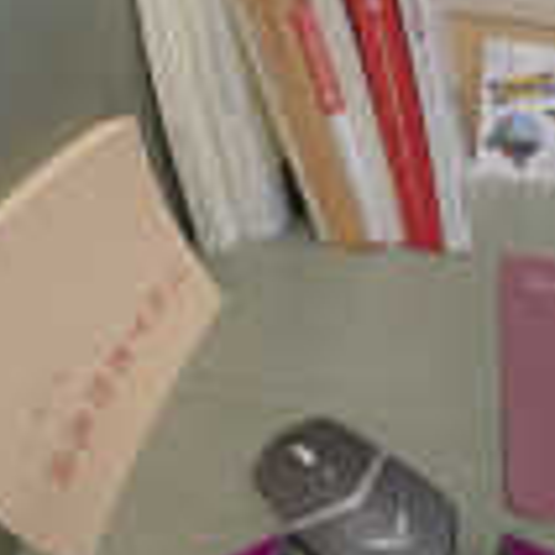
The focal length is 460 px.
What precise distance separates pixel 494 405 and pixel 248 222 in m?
0.247

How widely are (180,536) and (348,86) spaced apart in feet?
0.946

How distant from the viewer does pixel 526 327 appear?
0.265 metres

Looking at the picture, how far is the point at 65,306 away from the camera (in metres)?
0.223

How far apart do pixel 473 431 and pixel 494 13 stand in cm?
38.8

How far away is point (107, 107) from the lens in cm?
28.1

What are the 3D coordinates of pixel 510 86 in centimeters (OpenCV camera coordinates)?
(21.5, -20.4, 38.9)

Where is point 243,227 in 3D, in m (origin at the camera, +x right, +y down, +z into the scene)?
(-0.030, -0.043, 0.395)

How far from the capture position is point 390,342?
0.912 feet

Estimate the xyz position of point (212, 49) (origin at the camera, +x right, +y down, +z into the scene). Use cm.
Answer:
(-5.6, -16.6, 30.2)

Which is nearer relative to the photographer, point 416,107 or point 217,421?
point 217,421

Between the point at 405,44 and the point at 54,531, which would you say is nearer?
the point at 54,531

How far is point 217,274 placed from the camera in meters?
0.371

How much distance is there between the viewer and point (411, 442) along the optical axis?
219mm

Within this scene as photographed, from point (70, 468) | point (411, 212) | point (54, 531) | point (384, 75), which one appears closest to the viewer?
point (54, 531)

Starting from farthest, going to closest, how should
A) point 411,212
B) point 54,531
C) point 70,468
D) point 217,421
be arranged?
point 411,212 → point 217,421 → point 70,468 → point 54,531

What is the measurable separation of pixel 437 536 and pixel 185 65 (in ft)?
1.078

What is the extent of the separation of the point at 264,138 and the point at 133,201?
0.126 metres

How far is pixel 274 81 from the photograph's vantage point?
0.974 ft

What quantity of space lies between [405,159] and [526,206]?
0.163 m

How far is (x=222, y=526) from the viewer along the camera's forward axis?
0.203 m

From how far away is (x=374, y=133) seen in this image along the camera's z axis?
30.6cm

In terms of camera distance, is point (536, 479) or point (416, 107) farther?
point (416, 107)
